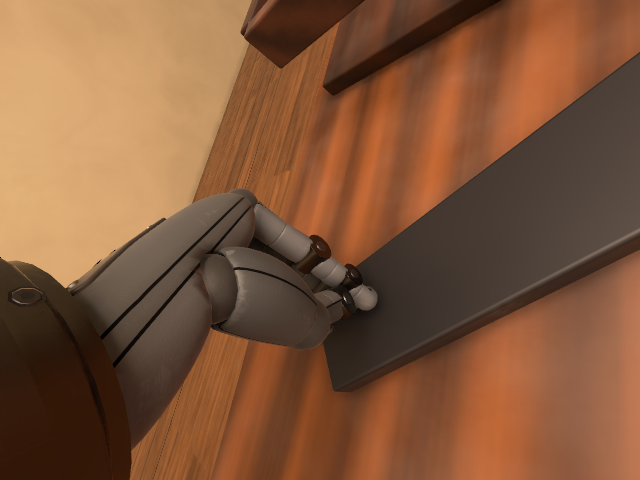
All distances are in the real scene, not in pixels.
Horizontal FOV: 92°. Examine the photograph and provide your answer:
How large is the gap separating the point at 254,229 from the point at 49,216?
214.0 cm

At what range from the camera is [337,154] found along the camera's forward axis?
0.24m

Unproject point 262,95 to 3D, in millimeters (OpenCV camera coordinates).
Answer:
(-346, -868, 1842)

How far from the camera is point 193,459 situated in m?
1.07

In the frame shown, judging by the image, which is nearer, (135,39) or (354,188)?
(354,188)

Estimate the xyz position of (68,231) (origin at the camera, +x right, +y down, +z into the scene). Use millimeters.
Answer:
(-1417, -48, 1727)

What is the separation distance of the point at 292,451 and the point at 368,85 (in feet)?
0.86

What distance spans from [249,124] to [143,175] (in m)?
0.79

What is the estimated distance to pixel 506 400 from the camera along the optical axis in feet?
0.37

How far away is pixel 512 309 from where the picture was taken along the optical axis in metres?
0.12

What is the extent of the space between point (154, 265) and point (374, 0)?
0.29 meters

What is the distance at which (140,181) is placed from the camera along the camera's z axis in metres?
1.97

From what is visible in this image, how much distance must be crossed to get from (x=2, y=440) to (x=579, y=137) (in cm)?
16.0

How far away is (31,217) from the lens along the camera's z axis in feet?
5.35

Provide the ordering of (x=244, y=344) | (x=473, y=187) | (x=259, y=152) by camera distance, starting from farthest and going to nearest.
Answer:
(x=259, y=152) > (x=244, y=344) > (x=473, y=187)

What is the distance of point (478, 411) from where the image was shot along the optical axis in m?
0.12

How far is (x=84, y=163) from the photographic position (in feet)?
5.86

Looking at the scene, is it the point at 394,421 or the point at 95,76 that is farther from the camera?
the point at 95,76

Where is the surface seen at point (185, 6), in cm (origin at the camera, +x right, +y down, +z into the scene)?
(-96.6, -167.8, 220.2)

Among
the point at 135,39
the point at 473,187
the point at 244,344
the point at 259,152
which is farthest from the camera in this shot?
the point at 135,39

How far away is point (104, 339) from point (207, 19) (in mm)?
2921

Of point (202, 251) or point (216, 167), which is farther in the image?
point (216, 167)

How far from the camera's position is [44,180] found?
1.67 meters
